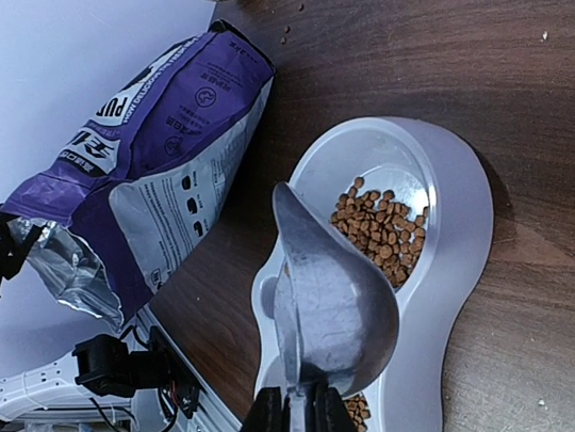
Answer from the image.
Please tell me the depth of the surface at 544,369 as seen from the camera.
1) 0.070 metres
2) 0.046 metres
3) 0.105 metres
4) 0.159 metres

4

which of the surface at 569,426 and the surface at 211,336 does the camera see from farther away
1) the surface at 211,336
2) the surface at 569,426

1

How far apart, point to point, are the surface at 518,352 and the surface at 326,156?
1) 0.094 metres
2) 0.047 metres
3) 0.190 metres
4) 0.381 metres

3

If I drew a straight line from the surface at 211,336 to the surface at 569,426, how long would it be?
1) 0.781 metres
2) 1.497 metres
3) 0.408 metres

3

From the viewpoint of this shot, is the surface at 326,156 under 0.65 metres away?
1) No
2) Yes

2

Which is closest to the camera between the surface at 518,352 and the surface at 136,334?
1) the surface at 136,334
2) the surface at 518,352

2

